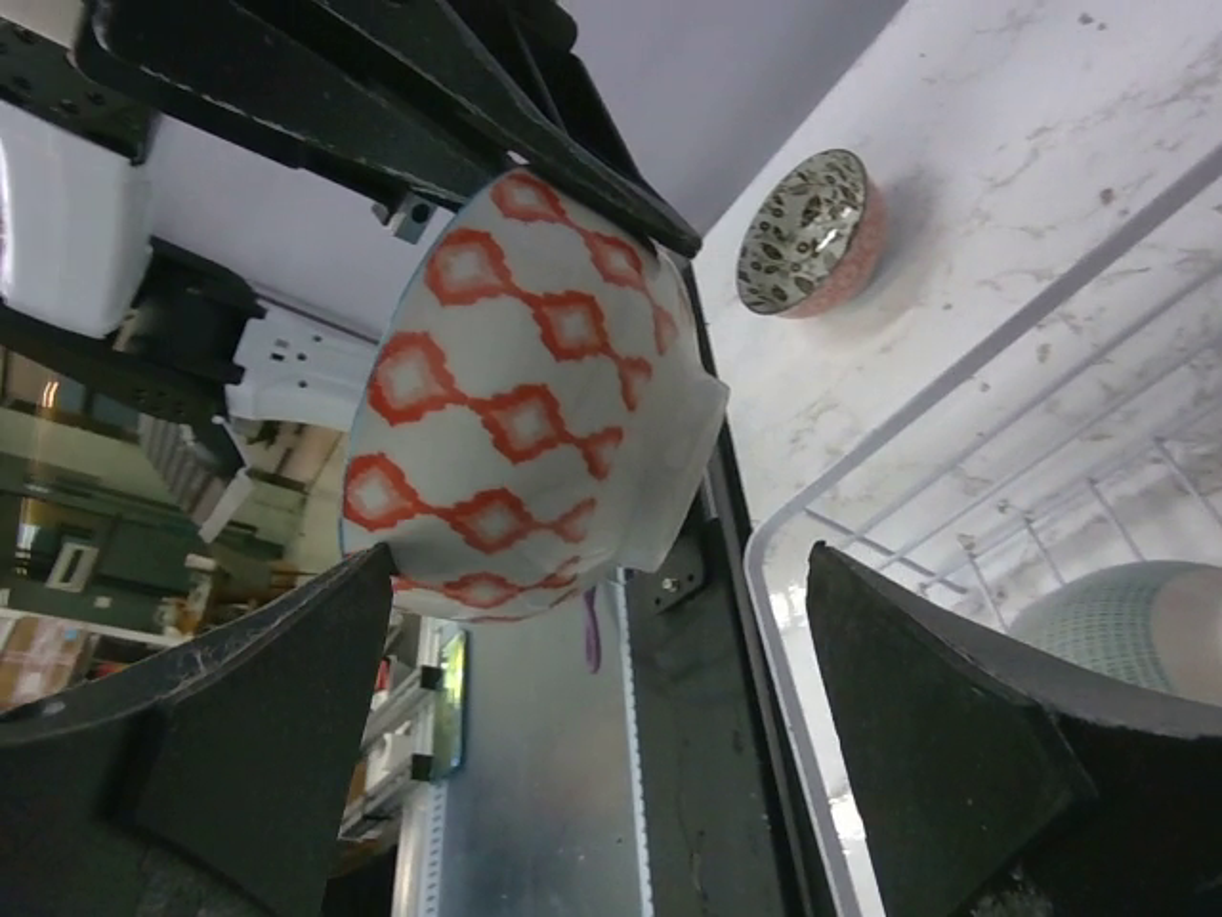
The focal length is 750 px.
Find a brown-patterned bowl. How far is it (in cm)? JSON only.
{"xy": [816, 237], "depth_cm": 53.6}
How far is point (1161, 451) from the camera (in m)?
0.317
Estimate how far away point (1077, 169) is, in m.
0.395
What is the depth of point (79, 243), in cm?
34.7
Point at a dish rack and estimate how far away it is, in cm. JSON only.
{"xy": [1058, 457], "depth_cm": 35.5}
